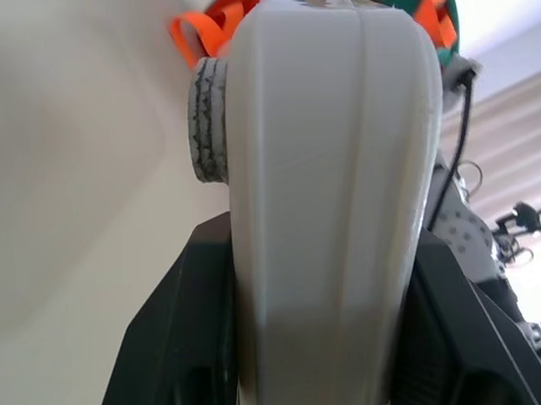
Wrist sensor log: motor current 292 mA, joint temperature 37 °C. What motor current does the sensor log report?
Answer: The reported motor current is 292 mA.
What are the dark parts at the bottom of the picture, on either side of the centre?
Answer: The gripper's jaws
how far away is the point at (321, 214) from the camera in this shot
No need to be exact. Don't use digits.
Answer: Six centimetres
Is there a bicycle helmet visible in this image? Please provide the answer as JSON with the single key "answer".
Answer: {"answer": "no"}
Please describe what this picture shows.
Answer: A close-up view shows a pale, smooth object with rounded edges between the dark jaws of a gripper, with a plain light surface on the left and bright orange and green items partly visible behind it.
